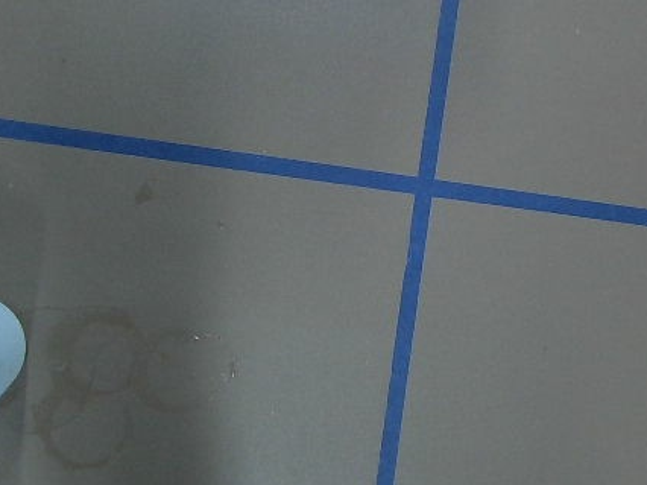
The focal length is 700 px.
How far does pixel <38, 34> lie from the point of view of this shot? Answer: ~38.1 cm.
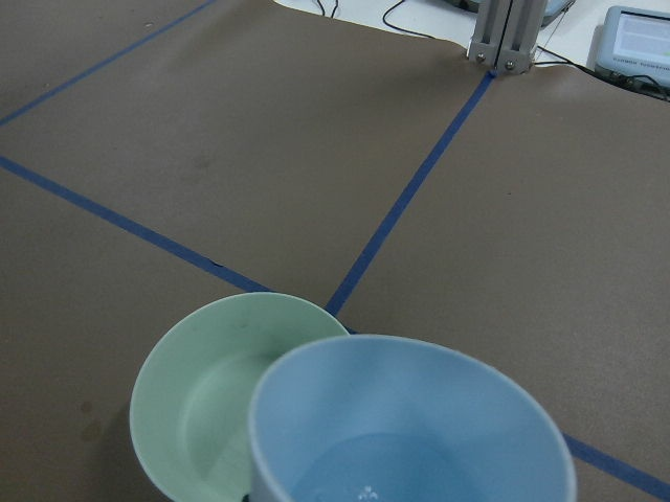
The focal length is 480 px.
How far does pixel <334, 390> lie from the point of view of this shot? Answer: ~15.8 cm.
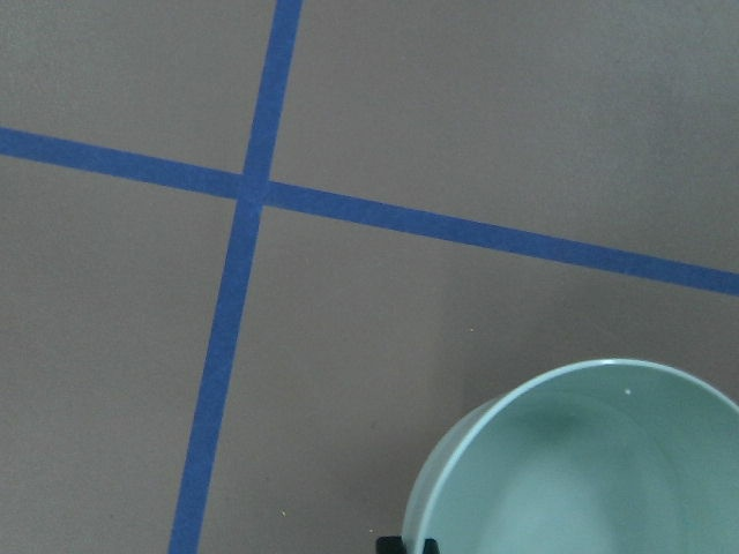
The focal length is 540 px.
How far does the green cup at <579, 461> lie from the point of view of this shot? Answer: ~20.7 cm.
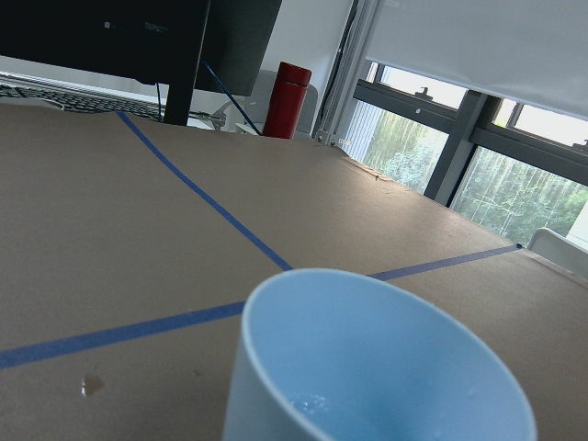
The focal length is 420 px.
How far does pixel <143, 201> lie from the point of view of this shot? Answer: ~35.5 cm.
